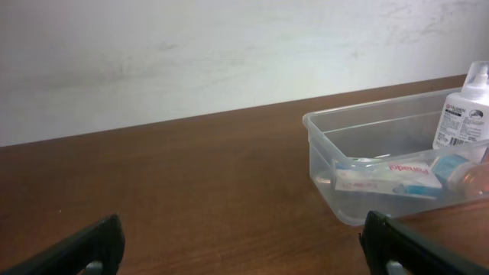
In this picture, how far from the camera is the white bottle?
343 mm
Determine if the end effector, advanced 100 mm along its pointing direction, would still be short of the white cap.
Yes
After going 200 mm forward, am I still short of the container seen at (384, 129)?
Yes
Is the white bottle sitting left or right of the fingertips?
Right
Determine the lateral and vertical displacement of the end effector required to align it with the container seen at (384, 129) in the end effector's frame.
216 mm to the right / 84 mm down
